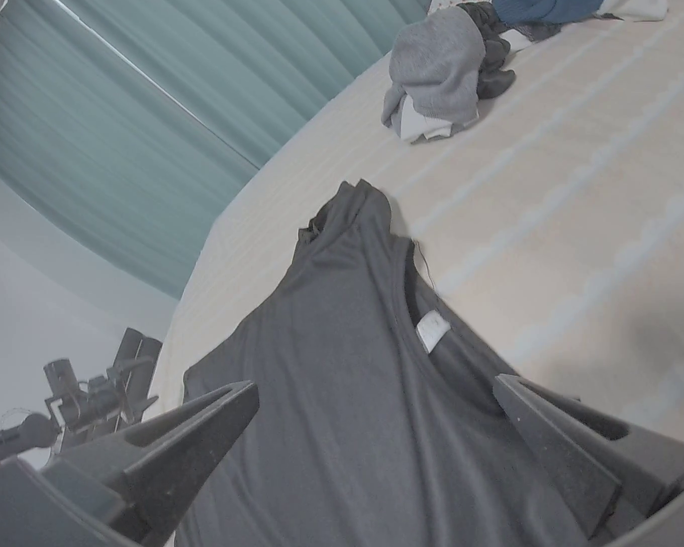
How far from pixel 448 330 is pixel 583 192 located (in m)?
0.154

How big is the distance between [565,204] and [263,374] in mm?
367

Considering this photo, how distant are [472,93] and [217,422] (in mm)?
357

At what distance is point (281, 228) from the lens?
1.786ft

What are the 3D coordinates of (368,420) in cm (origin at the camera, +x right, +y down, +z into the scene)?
(1.9, 11.7, 19.2)

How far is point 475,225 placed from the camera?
21.0cm

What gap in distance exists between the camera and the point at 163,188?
5.103ft

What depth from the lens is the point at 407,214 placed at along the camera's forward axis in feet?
0.922

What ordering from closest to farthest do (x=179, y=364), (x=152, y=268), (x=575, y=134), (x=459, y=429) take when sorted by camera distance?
(x=459, y=429), (x=575, y=134), (x=179, y=364), (x=152, y=268)

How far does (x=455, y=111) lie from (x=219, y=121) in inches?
59.63

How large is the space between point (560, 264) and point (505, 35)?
424 millimetres

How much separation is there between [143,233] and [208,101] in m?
1.203

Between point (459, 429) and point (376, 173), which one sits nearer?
point (459, 429)

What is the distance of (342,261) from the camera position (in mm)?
315

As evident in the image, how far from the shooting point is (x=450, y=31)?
24.1 centimetres

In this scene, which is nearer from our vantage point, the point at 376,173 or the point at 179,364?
the point at 376,173

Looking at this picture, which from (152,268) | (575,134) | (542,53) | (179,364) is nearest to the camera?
(575,134)

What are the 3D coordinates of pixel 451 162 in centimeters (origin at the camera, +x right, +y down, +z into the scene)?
(12.7, -12.9, 26.9)

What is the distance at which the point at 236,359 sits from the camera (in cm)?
38.6

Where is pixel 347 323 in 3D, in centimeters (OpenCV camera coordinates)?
(0.5, 5.0, 26.1)

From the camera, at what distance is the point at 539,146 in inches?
7.47

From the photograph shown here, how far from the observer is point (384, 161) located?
37.8 cm

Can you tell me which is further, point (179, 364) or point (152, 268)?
point (152, 268)
